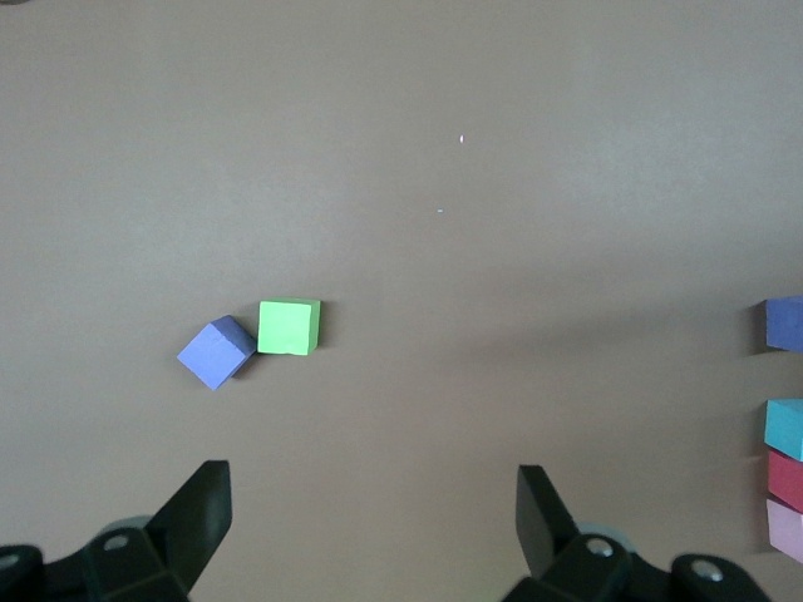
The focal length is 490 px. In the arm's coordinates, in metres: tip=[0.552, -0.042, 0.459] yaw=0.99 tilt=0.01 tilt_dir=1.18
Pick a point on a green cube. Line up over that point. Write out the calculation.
Green cube: pixel (289, 320)
Where the gripper would land: (394, 323)
Gap right in the image ≈ -0.122 m
Gap up in the image ≈ 0.013 m
Image right, in the arm's axes = (cos(yaw), sin(yaw)) = (cos(0.99), sin(0.99)) = (0.549, 0.836)
Image up, in the arm's axes = (-sin(yaw), cos(yaw)) = (-0.836, 0.549)
Move = gap right × image right + gap up × image up = -0.122 × (0.549, 0.836) + 0.013 × (-0.836, 0.549) = (-0.078, -0.095) m
Target = tip + move = (0.552, -0.042) + (-0.078, -0.095) = (0.474, -0.137) m
Distance to move = √((-0.078)² + (-0.095)²) = 0.123 m
Lined up already (within 0.02 m)? 0.123 ≥ 0.02, so no
